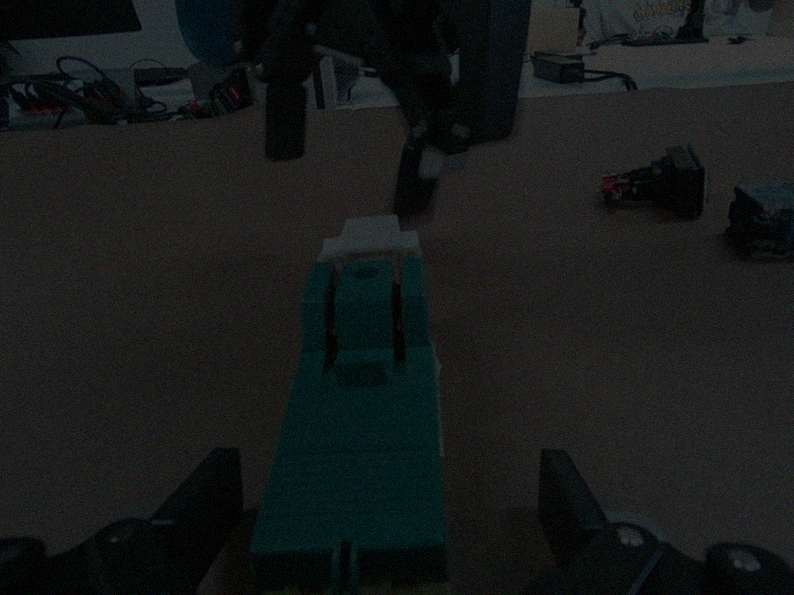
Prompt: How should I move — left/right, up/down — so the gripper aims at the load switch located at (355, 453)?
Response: Left 0.6 centimetres and up 2.3 centimetres.

